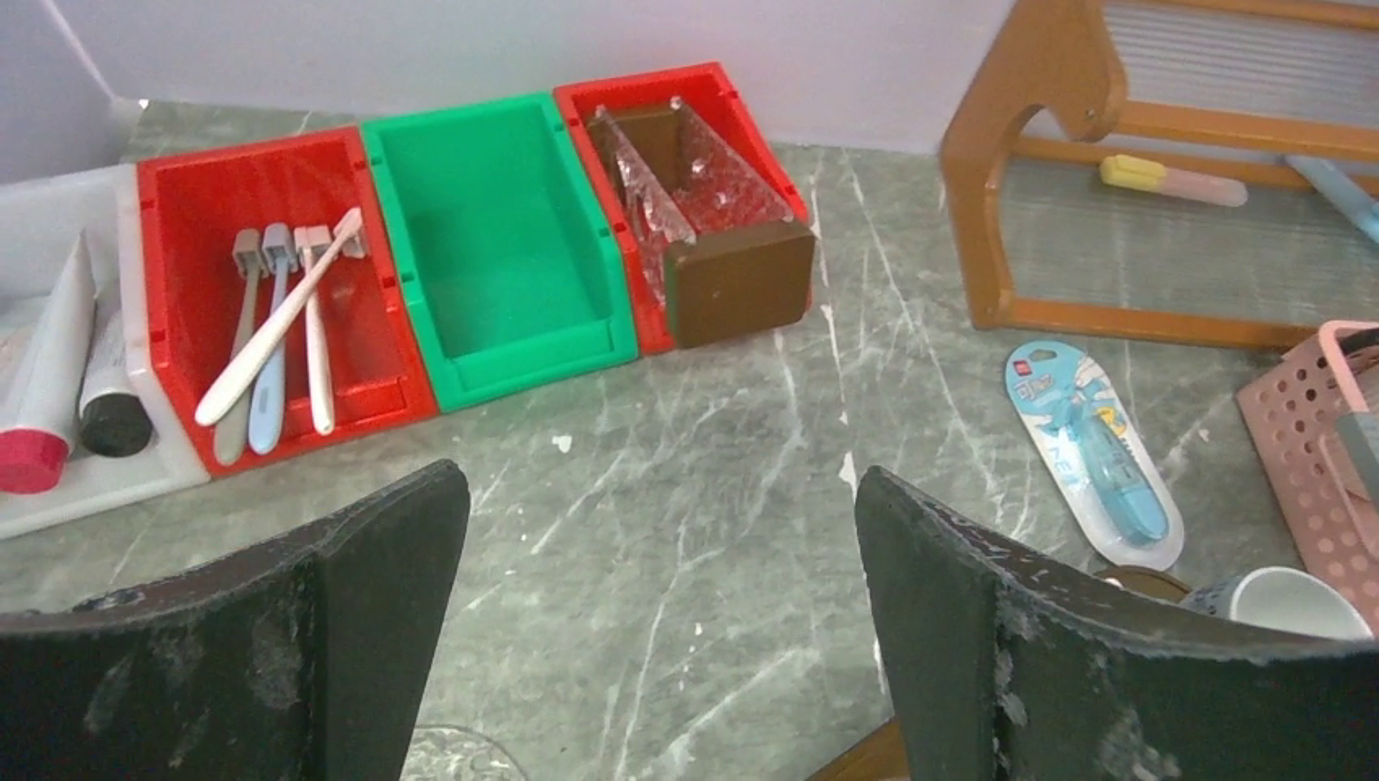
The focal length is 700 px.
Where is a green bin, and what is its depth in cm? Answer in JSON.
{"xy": [495, 244], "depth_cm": 48.7}
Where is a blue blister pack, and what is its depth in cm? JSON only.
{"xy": [1090, 448], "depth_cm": 45.4}
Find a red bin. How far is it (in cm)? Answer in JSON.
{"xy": [261, 300], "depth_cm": 43.3}
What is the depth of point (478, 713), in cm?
35.3
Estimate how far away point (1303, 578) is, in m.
0.313
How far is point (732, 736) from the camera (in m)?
0.362
